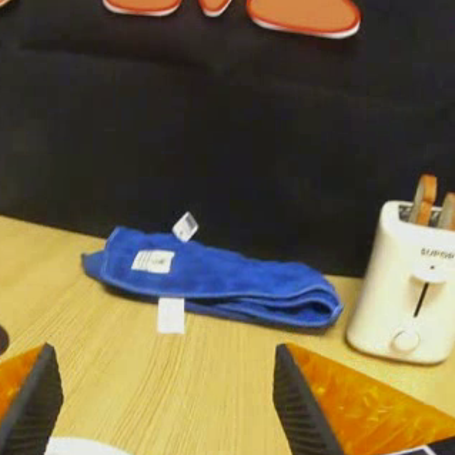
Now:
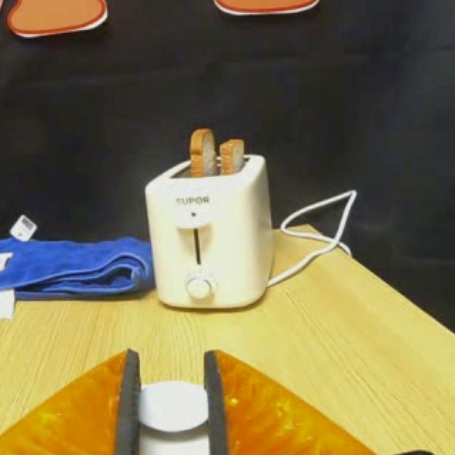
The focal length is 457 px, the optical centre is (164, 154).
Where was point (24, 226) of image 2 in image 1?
[187, 224]
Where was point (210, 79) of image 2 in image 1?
[435, 123]
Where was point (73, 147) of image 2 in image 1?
[276, 155]
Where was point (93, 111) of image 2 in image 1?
[310, 124]
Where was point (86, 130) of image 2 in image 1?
[296, 141]
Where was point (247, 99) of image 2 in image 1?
out of view
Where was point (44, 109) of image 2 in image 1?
[259, 107]
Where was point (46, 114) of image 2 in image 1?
[258, 113]
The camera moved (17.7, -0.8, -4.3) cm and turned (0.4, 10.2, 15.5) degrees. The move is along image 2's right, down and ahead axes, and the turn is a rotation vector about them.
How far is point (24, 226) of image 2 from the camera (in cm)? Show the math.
Match in image 1: (187, 224)
Lens distortion: too large to triangulate
Depth: about 71.5 cm
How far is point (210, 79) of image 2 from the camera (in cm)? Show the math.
Match in image 1: (435, 123)
Lens distortion: too large to triangulate
Depth: about 63.9 cm
